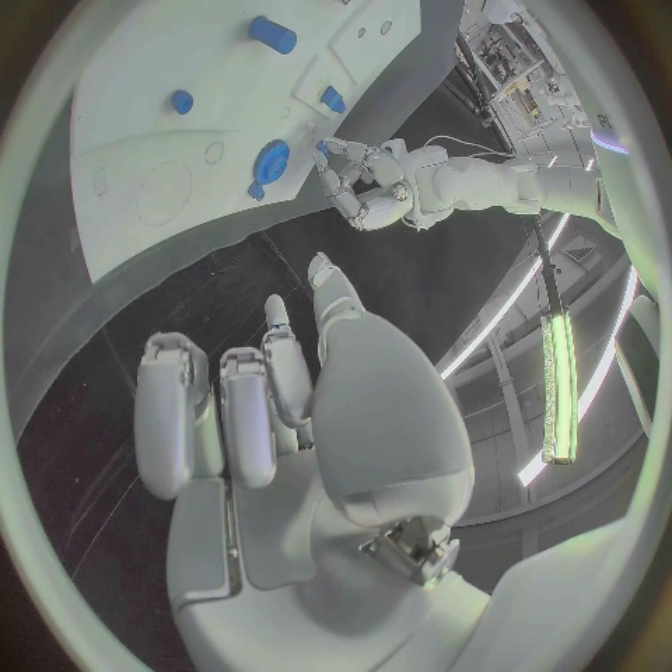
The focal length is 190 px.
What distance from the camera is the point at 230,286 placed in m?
0.79

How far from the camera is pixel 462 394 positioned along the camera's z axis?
92.67 inches

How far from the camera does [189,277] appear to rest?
2.254ft

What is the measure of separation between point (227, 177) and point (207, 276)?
0.70 meters

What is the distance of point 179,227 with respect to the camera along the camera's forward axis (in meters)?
0.17

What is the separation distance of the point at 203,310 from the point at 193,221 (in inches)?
23.74

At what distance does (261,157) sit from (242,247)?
816 mm

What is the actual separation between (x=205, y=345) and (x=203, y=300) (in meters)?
0.17

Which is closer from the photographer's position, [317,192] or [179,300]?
[317,192]

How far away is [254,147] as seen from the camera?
0.18 meters

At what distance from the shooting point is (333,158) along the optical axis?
1.263ft

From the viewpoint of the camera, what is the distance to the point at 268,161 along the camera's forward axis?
0.21m

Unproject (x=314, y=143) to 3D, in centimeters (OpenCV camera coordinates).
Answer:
(-2.6, -27.1, 26.8)

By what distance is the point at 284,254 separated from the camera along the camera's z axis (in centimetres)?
95.4

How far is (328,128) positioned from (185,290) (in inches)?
29.30

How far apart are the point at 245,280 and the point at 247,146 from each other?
0.75 meters

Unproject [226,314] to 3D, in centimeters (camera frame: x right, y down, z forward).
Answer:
(-43.7, -7.0, 73.1)

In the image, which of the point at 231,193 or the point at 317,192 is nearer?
the point at 231,193

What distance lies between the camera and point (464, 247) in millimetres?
702

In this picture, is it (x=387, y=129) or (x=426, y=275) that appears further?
(x=426, y=275)

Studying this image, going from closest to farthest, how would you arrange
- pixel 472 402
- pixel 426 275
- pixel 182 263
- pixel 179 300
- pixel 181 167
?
pixel 181 167, pixel 182 263, pixel 179 300, pixel 426 275, pixel 472 402

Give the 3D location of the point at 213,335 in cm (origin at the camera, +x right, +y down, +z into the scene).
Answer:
(-45.7, 0.1, 66.7)

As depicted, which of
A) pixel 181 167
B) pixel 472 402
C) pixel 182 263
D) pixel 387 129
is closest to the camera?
pixel 181 167
